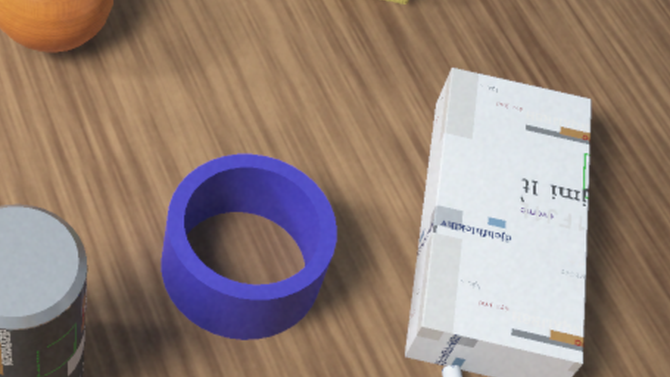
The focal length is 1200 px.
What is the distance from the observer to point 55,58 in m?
0.759

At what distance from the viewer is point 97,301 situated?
0.670 m

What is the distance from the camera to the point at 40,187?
0.704 m

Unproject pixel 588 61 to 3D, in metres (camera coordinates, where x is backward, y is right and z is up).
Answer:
(-0.843, 0.172, 0.087)

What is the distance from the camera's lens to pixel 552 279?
690mm

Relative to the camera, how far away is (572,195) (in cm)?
72.6

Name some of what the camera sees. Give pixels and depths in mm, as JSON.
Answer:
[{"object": "can", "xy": [16, 312], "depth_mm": 525}]

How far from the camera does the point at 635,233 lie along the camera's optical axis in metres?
0.769

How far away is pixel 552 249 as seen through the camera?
701 millimetres

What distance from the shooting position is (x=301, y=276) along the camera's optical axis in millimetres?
650
